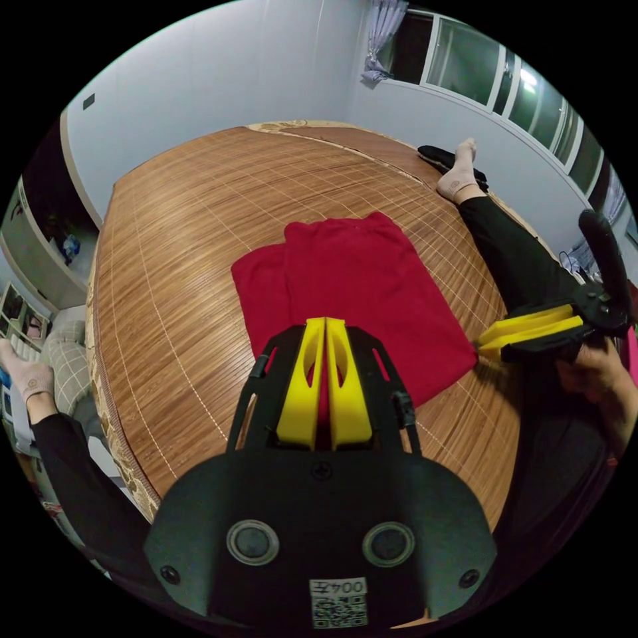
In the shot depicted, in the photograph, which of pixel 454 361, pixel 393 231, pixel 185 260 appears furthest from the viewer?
pixel 393 231

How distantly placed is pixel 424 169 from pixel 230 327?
127.3 cm

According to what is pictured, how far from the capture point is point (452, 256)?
0.40m

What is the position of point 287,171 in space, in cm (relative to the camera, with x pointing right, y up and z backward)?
(-11.6, 52.5, -51.0)

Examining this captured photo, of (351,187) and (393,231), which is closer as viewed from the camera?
(393,231)

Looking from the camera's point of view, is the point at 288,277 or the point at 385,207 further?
the point at 385,207

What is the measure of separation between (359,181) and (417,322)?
1.754 ft

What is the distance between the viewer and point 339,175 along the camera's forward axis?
52.9cm

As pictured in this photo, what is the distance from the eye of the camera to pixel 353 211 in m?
0.42

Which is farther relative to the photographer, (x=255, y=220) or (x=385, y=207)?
(x=385, y=207)

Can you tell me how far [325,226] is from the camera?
345 millimetres

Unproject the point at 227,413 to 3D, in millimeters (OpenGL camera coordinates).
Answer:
(-117, -110, -204)

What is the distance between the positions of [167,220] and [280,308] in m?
0.45

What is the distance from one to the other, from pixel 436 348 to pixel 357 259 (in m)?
0.20

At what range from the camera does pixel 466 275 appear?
15.10 inches

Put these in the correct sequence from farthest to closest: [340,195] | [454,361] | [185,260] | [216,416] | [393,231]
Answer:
[340,195], [393,231], [185,260], [454,361], [216,416]

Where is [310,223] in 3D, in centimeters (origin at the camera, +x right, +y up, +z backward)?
(-2.5, 22.4, -37.8)

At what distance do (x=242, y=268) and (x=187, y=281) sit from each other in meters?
0.11

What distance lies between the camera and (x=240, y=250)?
32.3 cm

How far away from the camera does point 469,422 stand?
22.7 cm

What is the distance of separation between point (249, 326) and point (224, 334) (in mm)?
40

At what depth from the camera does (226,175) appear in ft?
1.60

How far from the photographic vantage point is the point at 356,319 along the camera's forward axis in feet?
0.90
